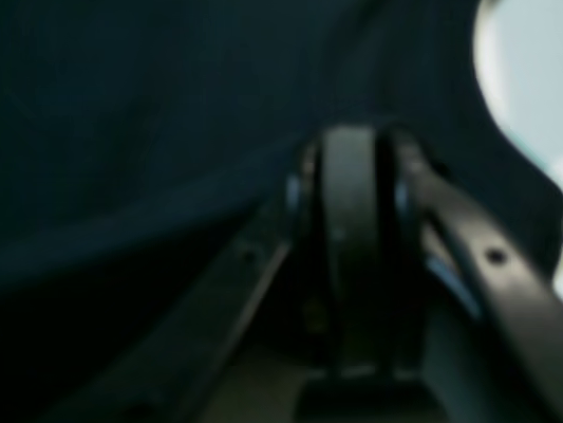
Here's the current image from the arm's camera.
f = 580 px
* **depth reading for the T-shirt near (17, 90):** 30 cm
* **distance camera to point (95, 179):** 28 cm
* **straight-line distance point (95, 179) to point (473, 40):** 21 cm
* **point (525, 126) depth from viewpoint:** 29 cm
